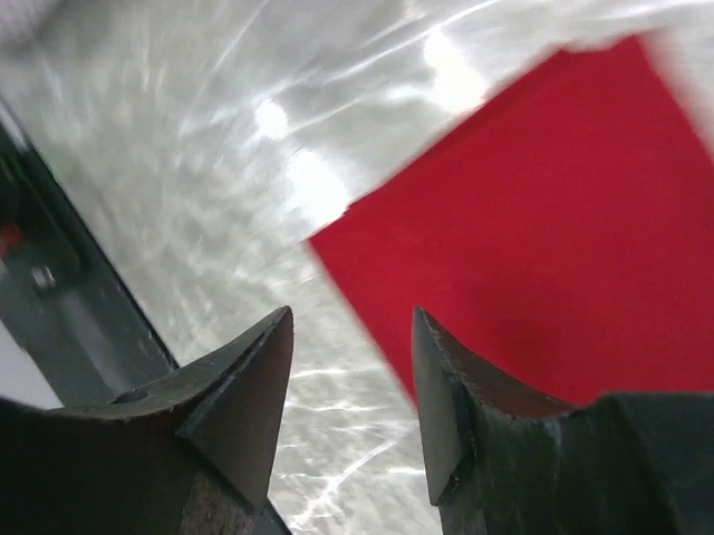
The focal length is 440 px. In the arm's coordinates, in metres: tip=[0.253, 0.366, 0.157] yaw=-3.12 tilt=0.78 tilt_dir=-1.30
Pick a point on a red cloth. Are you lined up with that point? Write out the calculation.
Red cloth: pixel (551, 231)
Where the gripper would land if lowered vertically: (410, 267)
Error right in the image ≈ 0.083 m
Error up in the image ≈ 0.024 m
Image right, in the arm's axes = (cos(yaw), sin(yaw)) = (cos(-3.12), sin(-3.12)) = (-1.000, -0.022)
Image up, in the arm's axes = (-sin(yaw), cos(yaw)) = (0.022, -1.000)
Move = error right × image right + error up × image up = 0.083 × (-1.000, -0.022) + 0.024 × (0.022, -1.000) = (-0.082, -0.026) m
New position = tip + move = (0.253, 0.366) + (-0.082, -0.026) = (0.171, 0.340) m
Distance to move = √((-0.082)² + (-0.026)²) = 0.086 m
Lined up (within 0.02 m)? 0.086 ≥ 0.02, so no
